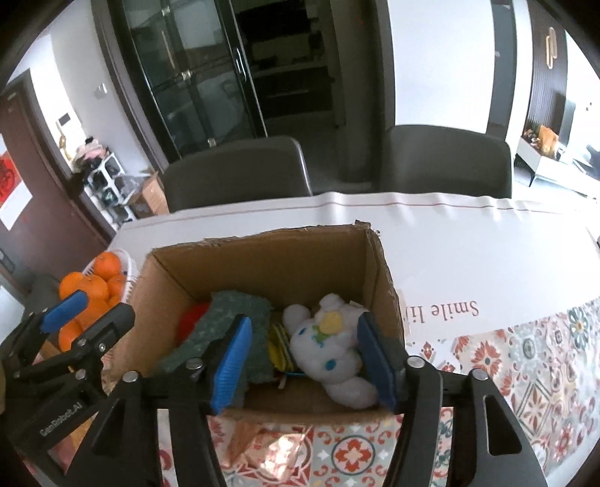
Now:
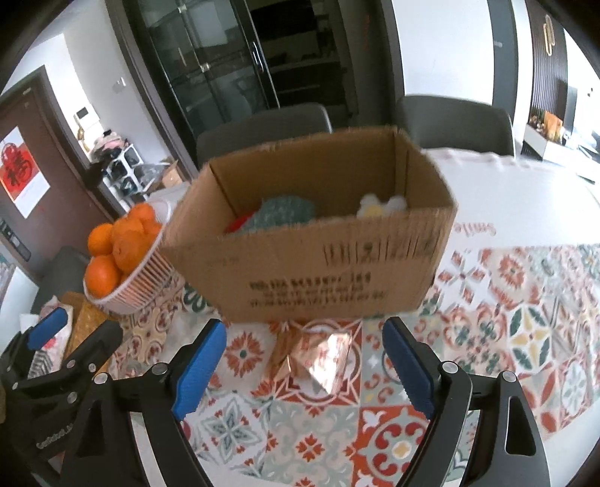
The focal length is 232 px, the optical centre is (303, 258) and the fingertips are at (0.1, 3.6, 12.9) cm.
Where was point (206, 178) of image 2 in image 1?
[153, 270]
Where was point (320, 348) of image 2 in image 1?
[270, 449]
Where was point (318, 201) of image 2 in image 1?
[274, 297]
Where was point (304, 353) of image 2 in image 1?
[256, 452]
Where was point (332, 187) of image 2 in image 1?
[289, 283]
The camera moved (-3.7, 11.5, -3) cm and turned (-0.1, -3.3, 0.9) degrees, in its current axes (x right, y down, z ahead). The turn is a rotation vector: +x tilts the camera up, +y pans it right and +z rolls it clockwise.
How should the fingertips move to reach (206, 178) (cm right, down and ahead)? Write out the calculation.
Same point in image 1: (153, 270)
Lens distortion: too large to triangulate
Depth ≈ 25.1 cm
Right of the camera ≈ -11.7 cm
Down from the camera ≈ -9.6 cm
From the fingertips = (right, down, depth) - fingertips = (-11.7, -9.6, 25.1) - (0.1, 3.6, 12.9) = (-11.8, -13.2, 12.2) cm
Would the fingertips close on that exact spot? no
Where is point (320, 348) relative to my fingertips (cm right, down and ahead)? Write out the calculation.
Same point in image 1: (270, 449)
Lens distortion: too large to triangulate
Depth ≈ 21.6 cm
Right of the camera ≈ 1.6 cm
Down from the camera ≈ 9.0 cm
From the fingertips = (right, down, depth) - fingertips = (1.6, 9.0, 21.6) - (0.1, 3.6, 12.9) = (1.5, 5.4, 8.7) cm
Would the fingertips close on that exact spot? no
